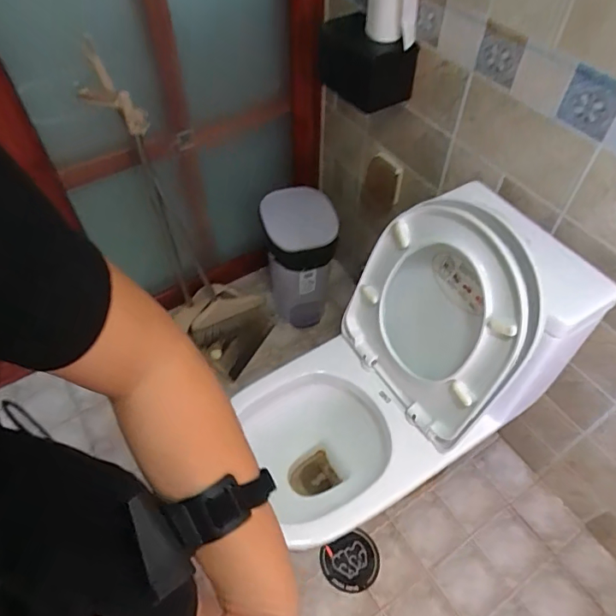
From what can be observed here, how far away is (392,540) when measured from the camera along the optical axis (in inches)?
48.47

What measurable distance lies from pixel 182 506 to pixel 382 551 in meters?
1.026

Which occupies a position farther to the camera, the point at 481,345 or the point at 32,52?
the point at 32,52

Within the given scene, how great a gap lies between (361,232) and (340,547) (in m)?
0.923

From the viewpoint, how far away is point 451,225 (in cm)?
78.9

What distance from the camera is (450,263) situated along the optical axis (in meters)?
0.864

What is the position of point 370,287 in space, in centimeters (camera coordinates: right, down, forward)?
(12.7, -4.3, 97.5)

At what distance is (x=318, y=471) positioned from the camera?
1.206 metres

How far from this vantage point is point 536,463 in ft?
4.258

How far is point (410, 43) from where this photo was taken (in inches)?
37.12

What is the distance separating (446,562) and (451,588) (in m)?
0.056

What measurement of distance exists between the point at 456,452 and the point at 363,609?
20.52 inches

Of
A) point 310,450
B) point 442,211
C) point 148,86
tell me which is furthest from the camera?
point 310,450

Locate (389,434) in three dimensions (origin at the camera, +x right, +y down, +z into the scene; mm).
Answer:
(176, 272, 1028)

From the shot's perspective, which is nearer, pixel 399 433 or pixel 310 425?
pixel 399 433

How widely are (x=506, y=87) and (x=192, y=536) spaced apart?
910 millimetres

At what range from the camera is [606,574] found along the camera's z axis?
3.851ft

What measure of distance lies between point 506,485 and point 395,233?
0.841m

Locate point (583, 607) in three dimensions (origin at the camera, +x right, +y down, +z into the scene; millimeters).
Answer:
(657, 716, 1140)

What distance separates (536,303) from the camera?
74.2 cm

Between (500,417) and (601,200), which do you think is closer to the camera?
(601,200)

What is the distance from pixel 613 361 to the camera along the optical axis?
0.941m

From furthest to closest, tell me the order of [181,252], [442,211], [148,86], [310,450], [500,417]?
[181,252] → [310,450] → [148,86] → [500,417] → [442,211]
